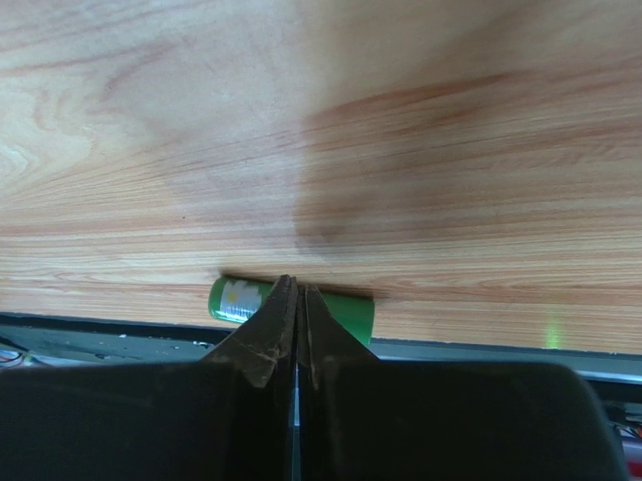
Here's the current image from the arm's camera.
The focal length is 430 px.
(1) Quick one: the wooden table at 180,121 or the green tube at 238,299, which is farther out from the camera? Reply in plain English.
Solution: When the green tube at 238,299 and the wooden table at 180,121 are compared by camera distance, the farther is the green tube.
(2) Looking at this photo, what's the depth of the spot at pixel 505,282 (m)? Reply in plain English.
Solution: The spot at pixel 505,282 is at a depth of 0.150 meters.
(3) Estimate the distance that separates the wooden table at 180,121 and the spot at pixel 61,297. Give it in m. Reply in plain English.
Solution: A string stretched from the wooden table at 180,121 to the spot at pixel 61,297 would measure 0.224 meters.
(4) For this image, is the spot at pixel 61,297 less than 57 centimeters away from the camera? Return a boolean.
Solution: true
